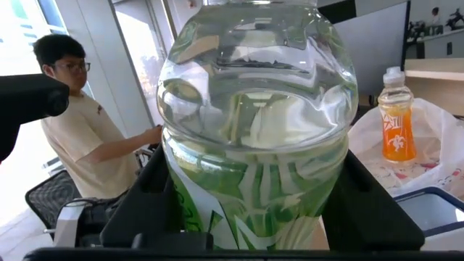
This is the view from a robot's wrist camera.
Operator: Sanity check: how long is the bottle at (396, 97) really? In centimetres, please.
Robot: Roughly 21.7 cm
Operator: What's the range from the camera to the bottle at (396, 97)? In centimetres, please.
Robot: Roughly 51.4 cm
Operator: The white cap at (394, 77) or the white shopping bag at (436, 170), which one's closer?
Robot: The white shopping bag
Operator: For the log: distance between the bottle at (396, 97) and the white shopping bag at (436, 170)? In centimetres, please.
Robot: Roughly 16.9 cm
